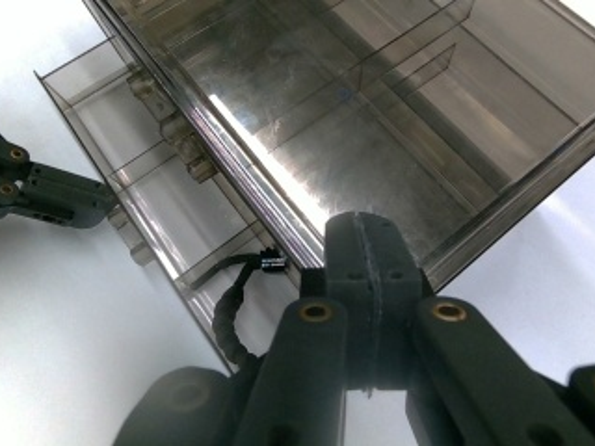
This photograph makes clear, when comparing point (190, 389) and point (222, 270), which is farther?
point (222, 270)

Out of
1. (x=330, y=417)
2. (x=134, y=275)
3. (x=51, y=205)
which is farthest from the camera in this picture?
(x=134, y=275)

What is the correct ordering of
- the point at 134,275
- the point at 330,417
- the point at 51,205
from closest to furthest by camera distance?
the point at 330,417 → the point at 51,205 → the point at 134,275

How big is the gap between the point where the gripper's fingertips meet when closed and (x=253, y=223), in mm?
122

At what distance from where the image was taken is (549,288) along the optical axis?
0.204 m

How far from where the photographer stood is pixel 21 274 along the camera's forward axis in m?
0.232

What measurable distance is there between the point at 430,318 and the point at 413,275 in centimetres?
1.3

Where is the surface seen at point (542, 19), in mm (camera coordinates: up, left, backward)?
(80, -96, -152)

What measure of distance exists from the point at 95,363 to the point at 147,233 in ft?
0.238

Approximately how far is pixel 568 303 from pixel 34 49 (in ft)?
1.211

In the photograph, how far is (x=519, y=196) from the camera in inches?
4.68

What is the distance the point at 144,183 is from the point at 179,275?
6.3 cm

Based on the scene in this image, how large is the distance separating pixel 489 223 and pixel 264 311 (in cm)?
13.0

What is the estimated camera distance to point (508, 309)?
20.3 cm

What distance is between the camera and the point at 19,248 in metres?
0.237

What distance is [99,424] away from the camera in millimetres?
203

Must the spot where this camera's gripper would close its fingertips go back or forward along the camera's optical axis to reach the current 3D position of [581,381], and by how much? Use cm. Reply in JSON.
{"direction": "back", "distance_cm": 5.7}

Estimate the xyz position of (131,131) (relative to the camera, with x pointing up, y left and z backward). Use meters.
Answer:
(0.057, 0.103, -0.257)

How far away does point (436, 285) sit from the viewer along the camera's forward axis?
0.112 m

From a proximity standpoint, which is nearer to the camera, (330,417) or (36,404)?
(330,417)

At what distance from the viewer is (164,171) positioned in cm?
24.6

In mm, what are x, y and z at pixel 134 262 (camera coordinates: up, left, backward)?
(-22, 90, -228)

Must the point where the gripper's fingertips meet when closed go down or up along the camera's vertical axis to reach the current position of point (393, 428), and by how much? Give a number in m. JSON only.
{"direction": "down", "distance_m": 0.090}

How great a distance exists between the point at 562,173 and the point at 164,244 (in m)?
0.193

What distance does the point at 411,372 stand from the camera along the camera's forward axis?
78 millimetres

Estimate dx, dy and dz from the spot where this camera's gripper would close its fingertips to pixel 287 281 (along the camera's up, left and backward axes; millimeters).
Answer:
(-23, 21, -106)

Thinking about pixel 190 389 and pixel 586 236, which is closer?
pixel 190 389
